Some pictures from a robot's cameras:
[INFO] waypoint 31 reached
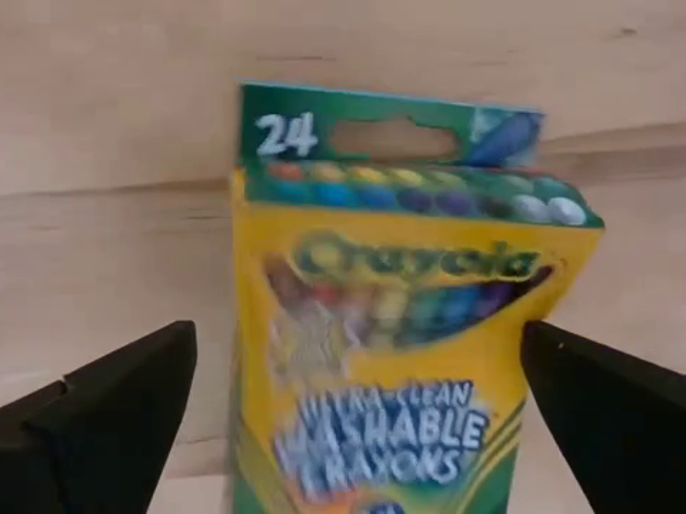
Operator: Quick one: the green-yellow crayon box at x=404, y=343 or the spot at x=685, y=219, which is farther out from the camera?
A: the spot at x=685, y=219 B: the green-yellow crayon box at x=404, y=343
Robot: A
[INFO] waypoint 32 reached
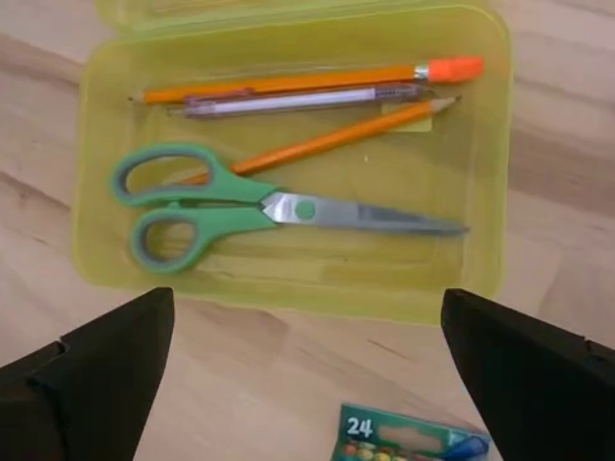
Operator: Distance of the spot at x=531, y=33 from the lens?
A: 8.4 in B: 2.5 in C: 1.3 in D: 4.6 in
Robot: A
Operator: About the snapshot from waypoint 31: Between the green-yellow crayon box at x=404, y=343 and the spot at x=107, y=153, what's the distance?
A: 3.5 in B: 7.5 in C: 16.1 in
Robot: A
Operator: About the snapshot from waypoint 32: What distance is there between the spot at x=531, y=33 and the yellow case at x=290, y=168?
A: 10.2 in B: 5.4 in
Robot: B
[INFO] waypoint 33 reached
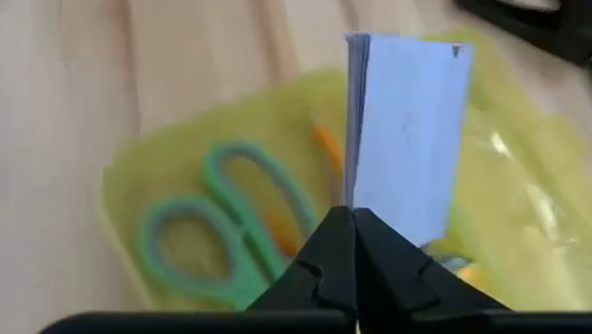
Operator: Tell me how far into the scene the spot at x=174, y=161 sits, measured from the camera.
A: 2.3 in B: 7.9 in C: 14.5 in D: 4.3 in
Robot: B
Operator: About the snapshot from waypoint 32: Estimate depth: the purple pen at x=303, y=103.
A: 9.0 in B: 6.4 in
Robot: A
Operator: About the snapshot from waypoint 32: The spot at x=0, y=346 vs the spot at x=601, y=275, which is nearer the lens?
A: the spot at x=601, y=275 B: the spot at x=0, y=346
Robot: A
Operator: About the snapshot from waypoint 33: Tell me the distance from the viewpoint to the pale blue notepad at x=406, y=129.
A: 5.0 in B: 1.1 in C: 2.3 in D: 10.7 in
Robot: A
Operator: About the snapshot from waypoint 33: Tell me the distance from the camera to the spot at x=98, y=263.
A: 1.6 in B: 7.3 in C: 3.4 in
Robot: B
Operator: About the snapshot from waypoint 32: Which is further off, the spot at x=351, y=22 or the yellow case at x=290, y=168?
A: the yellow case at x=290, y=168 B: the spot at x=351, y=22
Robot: A
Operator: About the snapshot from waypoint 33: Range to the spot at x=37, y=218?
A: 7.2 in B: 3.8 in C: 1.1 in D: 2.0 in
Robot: A
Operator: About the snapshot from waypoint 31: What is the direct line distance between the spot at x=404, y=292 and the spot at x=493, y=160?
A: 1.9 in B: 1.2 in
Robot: A
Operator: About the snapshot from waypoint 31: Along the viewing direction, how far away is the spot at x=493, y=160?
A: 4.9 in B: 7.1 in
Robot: A
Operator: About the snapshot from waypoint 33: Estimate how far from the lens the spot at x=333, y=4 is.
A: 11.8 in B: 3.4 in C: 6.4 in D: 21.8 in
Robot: A
